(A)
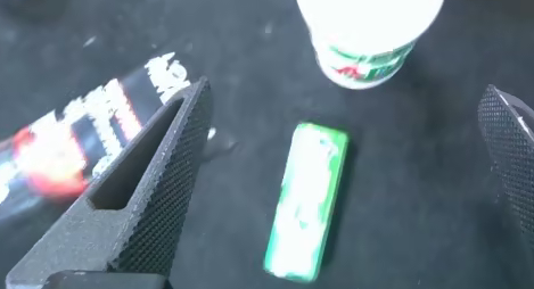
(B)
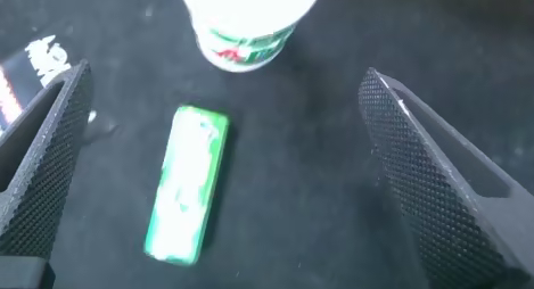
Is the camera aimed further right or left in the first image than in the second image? left
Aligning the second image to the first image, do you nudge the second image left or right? right
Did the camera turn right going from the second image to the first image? no
